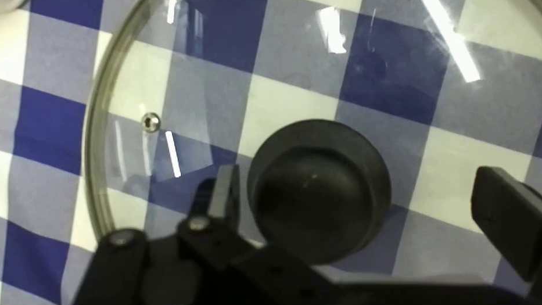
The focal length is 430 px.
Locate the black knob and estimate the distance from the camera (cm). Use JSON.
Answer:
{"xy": [314, 189], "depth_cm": 14.9}

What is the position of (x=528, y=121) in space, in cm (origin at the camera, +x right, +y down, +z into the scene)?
(11.1, -1.4, 18.2)

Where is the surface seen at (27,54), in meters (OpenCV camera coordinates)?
(-0.135, -0.055, 0.236)

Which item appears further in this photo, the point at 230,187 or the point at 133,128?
the point at 133,128

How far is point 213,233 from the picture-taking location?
0.373 feet

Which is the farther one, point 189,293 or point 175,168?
point 175,168

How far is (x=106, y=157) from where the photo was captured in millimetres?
234

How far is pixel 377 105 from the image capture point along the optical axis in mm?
196

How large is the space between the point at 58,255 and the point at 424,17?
9.28 inches

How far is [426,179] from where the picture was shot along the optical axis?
0.196 meters

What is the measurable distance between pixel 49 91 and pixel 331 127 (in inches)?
6.45

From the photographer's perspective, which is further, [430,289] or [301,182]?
[301,182]

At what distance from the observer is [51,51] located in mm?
233

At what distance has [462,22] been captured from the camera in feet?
0.594

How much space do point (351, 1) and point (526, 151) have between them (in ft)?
0.332

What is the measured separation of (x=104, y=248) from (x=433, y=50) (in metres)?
0.154

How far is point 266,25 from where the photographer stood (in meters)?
0.201

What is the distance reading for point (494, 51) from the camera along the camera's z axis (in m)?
0.180
